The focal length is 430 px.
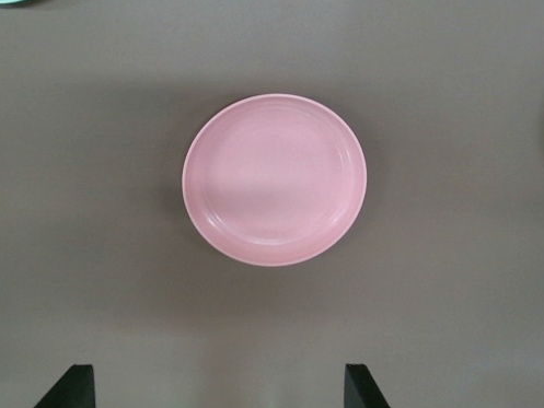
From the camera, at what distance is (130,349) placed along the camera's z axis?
56.3cm

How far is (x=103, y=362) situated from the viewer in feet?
1.864

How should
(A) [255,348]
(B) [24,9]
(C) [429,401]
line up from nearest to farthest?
1. (B) [24,9]
2. (A) [255,348]
3. (C) [429,401]

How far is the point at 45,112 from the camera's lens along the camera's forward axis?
42.7 cm

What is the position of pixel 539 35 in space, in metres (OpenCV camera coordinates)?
(0.267, -0.169, 0.443)

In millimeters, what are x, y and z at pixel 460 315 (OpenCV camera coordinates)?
(254, 152, 584)

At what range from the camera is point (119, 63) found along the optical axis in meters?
0.415

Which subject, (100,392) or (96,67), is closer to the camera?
(96,67)

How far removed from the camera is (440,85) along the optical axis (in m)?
0.454

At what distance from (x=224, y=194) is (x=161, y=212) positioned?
78 millimetres

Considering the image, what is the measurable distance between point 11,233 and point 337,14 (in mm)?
433

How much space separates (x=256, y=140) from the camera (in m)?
0.458

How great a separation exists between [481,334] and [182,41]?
1.784 feet

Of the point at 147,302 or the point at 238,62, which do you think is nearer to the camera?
the point at 238,62

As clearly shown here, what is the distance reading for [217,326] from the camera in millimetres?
558

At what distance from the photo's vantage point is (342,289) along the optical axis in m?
0.551

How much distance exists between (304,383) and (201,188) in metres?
0.337

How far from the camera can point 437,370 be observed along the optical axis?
0.624 meters

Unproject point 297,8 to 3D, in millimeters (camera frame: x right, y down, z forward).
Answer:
(24, -188, 411)

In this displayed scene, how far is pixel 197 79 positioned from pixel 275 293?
28.0cm

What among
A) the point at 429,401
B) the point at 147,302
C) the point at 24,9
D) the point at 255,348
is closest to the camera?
the point at 24,9

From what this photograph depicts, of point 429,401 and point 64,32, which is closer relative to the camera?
point 64,32

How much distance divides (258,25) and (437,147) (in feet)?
0.771
